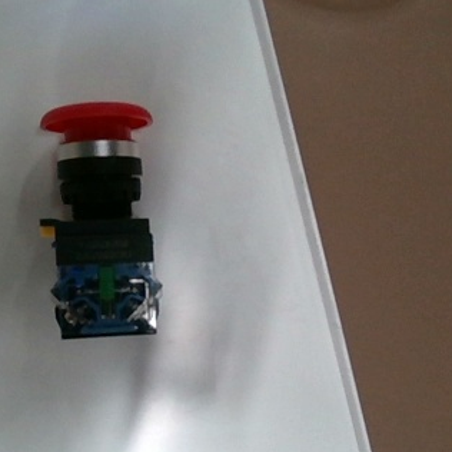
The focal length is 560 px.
1. how long the red-capped button at column 86, row 122 is (cm)? No need to be exact.
4 centimeters
